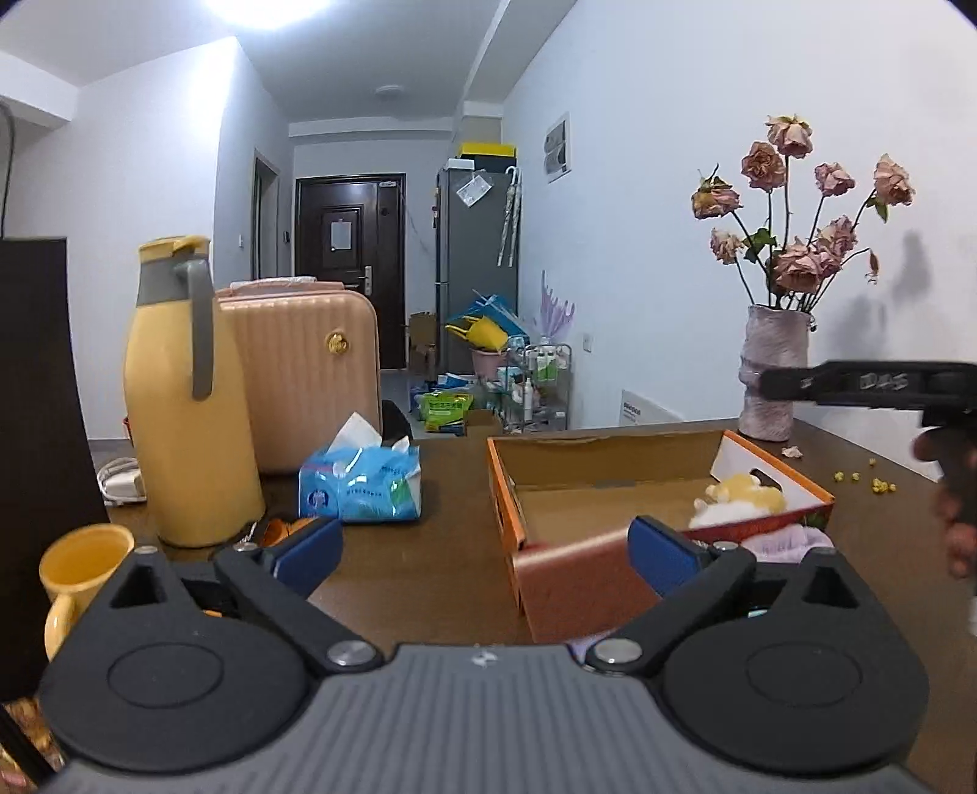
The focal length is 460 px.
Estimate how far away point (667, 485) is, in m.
0.560
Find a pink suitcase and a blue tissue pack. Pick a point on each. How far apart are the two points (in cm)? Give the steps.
Pink suitcase: pixel (305, 378), depth ≈ 52.9 cm
Blue tissue pack: pixel (360, 482), depth ≈ 46.1 cm
Difference in the image plane ≈ 14.6 cm
Depth difference = 52.9 − 46.1 = 6.8 cm
Straight-line distance = √(difference in the image plane² + depth difference²) = √(14.6² + 6.8²) = 16.1 cm
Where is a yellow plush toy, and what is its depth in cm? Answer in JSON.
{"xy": [747, 489], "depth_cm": 42.1}
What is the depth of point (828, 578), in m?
0.072
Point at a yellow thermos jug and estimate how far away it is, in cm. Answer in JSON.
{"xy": [183, 397], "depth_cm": 35.6}
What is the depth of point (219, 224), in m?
2.298
